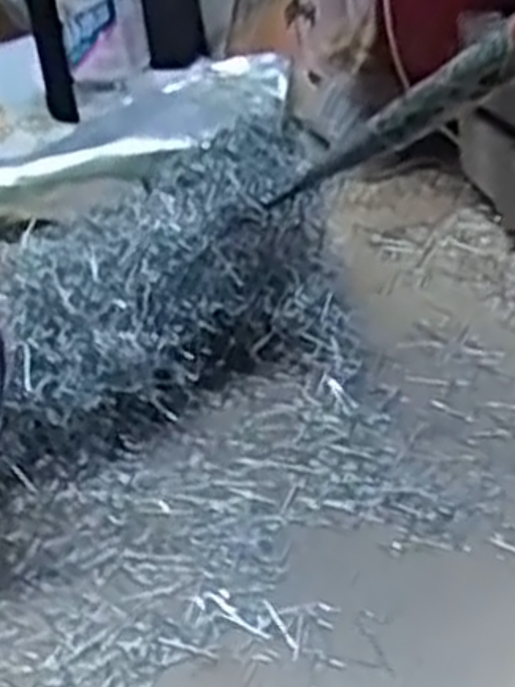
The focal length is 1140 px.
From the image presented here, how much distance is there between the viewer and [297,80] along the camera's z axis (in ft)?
3.39

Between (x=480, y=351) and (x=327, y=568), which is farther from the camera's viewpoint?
(x=480, y=351)

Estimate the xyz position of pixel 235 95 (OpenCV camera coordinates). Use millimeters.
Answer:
(-19, -208, 990)

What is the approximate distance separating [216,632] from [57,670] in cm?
7.9

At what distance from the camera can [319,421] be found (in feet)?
2.25

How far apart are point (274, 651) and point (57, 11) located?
0.70m

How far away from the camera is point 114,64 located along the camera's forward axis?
1.04 metres

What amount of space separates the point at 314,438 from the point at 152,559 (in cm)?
13.0

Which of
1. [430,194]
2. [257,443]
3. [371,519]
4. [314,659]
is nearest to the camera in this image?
[314,659]

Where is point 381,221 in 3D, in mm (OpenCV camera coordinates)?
(95, -93, 891)

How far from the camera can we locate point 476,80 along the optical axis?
570 millimetres

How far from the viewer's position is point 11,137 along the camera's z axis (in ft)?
3.67

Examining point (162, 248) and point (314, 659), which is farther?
point (162, 248)

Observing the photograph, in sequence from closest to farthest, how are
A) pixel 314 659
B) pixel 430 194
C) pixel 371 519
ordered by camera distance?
pixel 314 659 → pixel 371 519 → pixel 430 194

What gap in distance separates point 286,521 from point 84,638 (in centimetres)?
12.7

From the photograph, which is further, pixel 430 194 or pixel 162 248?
pixel 430 194

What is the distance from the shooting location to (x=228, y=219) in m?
0.71

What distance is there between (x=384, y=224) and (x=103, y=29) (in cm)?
32.3

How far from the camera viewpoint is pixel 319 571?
0.57 metres

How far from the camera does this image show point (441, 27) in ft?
3.24

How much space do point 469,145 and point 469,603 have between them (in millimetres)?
432

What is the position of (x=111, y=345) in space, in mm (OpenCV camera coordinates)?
(-85, 1, 668)

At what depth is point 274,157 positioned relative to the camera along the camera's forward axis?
74.6cm
